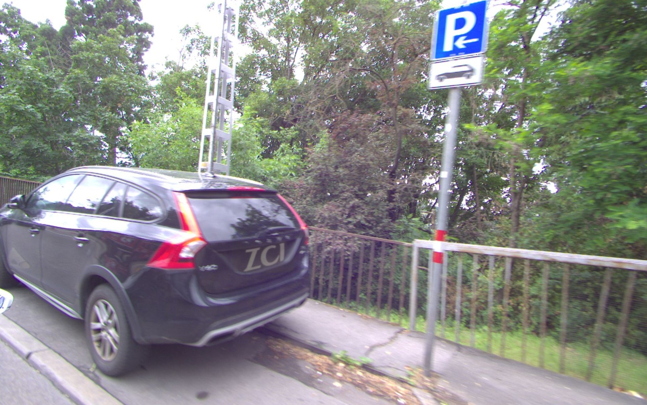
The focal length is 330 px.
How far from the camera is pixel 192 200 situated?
8.28 feet

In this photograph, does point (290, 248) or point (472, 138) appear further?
point (472, 138)

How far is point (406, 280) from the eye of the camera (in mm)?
6687

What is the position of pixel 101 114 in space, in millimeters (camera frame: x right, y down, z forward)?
(-9410, -3923, 14029)

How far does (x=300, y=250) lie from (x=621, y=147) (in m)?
4.66

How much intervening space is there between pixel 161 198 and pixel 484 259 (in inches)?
347

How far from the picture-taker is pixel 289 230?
2.99 metres

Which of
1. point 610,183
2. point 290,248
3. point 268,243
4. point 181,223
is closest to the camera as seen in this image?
point 181,223

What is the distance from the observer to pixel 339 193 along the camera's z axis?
7389 mm

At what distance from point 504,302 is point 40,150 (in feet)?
53.0

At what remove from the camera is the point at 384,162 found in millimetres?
9289

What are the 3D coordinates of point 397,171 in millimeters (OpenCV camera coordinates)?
(1934, -1015, 8822)

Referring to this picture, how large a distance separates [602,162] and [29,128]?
17.6 meters

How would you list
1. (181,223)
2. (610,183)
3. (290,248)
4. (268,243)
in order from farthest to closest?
(610,183), (290,248), (268,243), (181,223)

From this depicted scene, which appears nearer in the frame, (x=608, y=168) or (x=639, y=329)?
(x=608, y=168)

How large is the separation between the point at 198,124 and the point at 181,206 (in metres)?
7.92

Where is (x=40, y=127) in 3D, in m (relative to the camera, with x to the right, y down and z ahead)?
(-11.09, -3.14, 12.94)

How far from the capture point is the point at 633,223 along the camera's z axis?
3847 millimetres

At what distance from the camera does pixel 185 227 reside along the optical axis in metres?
2.33

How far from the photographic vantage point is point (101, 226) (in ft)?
8.37

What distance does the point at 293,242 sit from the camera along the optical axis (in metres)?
3.08

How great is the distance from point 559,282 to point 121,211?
7.40 metres

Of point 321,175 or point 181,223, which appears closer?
point 181,223
